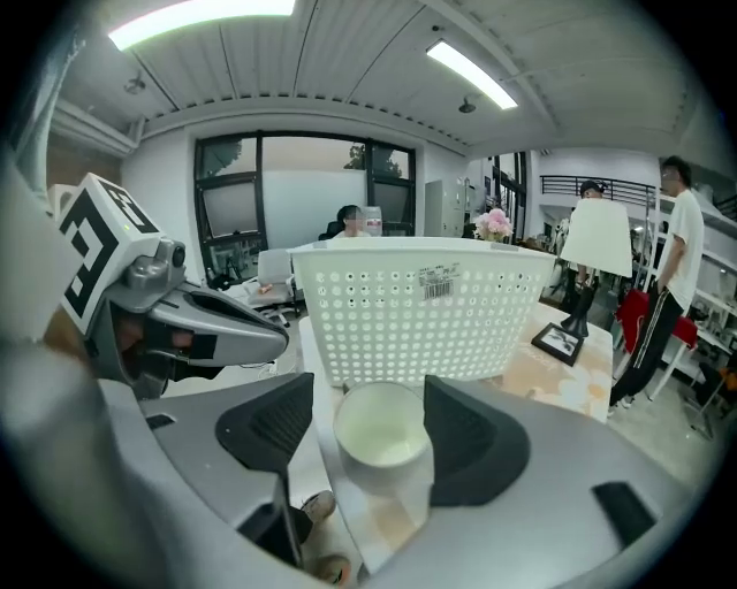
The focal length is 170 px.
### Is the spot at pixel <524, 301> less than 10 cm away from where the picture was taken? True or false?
False

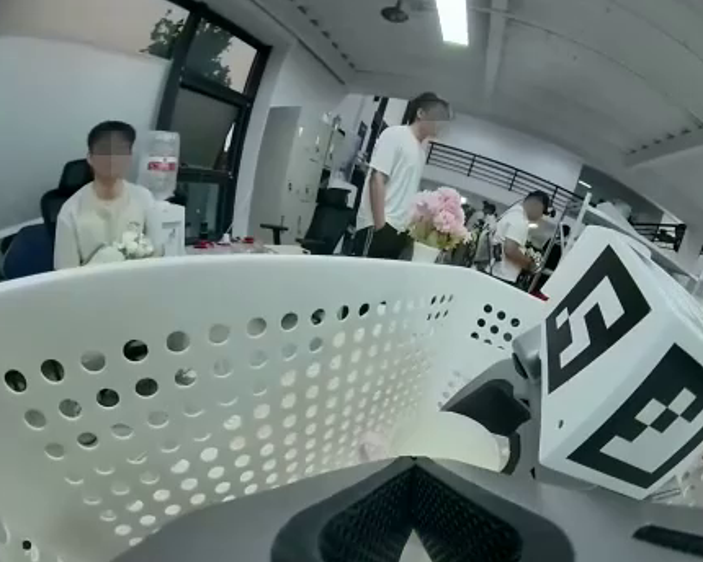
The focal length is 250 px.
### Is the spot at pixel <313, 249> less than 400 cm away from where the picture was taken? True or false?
True

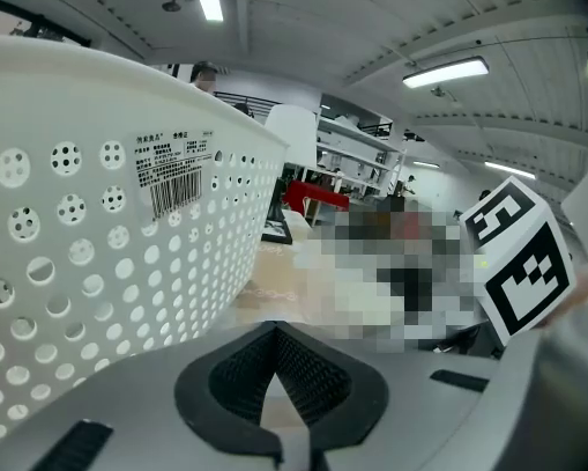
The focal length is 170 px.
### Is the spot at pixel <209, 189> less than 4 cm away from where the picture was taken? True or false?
False

